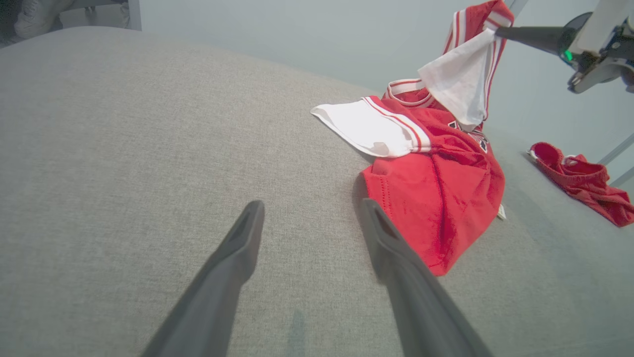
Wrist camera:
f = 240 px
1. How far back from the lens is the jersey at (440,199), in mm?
222 mm
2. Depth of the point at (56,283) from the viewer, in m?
0.125 m
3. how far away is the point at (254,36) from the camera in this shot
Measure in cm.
68.1 cm
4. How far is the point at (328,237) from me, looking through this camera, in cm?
19.1 cm
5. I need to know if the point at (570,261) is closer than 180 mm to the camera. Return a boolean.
false
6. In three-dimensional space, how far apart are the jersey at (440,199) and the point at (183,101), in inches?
10.6 in
